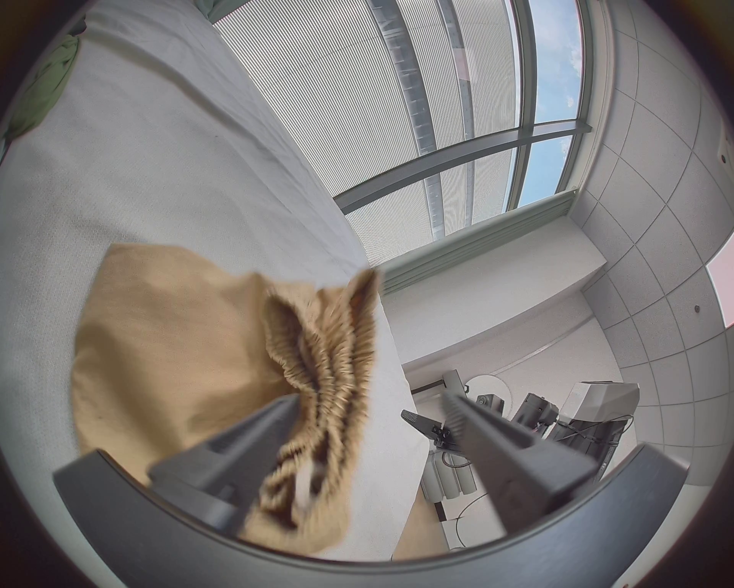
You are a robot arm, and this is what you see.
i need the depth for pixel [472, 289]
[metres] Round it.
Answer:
Pixel [472, 289] sits 1.88m from the camera.
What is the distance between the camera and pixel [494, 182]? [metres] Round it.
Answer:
The depth of pixel [494, 182] is 1.41m.
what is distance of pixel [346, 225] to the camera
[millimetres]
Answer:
The z-distance from the camera to pixel [346, 225] is 1178mm.
